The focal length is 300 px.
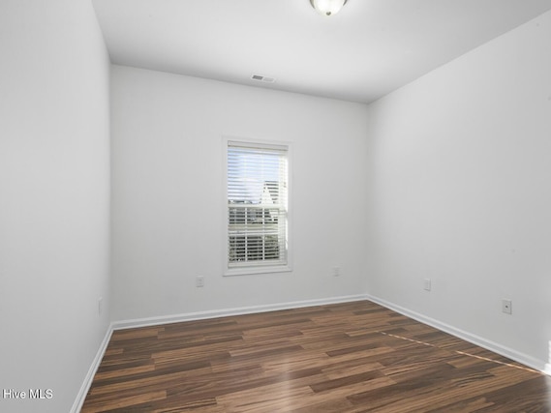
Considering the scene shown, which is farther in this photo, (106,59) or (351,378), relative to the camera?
(106,59)

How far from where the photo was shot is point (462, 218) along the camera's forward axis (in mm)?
3010

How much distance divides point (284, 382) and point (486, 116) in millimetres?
2835

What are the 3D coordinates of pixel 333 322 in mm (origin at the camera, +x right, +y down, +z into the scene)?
(640, 1283, 3373)

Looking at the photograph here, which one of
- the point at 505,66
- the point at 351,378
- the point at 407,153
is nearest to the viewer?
the point at 351,378

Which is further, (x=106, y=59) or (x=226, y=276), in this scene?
(x=226, y=276)

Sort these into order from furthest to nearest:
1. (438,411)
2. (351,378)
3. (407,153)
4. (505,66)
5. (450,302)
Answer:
1. (407,153)
2. (450,302)
3. (505,66)
4. (351,378)
5. (438,411)

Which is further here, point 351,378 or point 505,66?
point 505,66

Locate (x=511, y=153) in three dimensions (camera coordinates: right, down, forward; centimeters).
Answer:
(198, -45, 258)

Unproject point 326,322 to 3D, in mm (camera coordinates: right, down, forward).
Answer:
(566, 1284, 3374)

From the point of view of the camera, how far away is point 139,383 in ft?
7.00

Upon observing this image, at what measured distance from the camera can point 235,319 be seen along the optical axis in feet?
11.4

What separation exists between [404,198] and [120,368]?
133 inches

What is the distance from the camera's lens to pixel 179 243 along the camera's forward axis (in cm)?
341

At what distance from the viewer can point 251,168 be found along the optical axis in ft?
12.5

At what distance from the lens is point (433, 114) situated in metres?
3.34

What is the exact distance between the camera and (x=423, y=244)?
3455mm

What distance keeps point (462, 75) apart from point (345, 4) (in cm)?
152

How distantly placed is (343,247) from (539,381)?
92.4 inches

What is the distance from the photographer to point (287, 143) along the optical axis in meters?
3.92

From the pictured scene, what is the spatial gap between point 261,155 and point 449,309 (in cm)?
270

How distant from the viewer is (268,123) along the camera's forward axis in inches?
151

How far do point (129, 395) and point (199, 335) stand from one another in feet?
3.41
